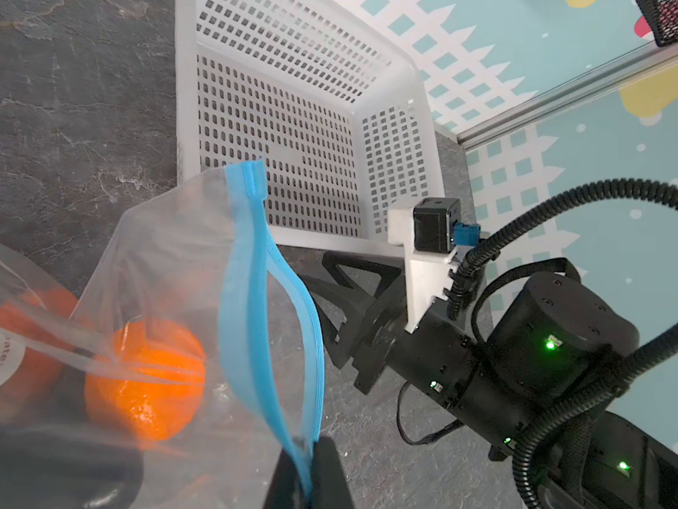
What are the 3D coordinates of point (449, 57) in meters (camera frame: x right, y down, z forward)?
(0.180, -0.305, 0.661)

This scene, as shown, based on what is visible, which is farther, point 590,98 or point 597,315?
point 590,98

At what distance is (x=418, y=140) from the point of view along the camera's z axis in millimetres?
536

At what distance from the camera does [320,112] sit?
0.53m

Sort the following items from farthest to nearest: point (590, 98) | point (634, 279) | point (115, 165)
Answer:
point (590, 98), point (634, 279), point (115, 165)

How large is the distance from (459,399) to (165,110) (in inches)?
13.93

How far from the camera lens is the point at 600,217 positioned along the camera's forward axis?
727 millimetres

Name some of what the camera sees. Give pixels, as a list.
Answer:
- zipper [252, 273]
- zip-top bag [159, 263]

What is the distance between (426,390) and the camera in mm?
309

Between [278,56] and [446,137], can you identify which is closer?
[278,56]

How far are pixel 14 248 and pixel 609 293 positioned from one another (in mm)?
814

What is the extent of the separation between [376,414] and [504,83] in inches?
23.19

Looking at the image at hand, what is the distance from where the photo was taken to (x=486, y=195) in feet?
2.87

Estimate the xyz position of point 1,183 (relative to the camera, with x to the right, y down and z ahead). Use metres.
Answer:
(-0.249, -0.049, 0.269)

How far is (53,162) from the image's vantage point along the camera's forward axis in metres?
0.30

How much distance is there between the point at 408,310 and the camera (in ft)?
0.99

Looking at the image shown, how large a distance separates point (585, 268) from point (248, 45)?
654mm

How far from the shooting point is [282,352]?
81 millimetres
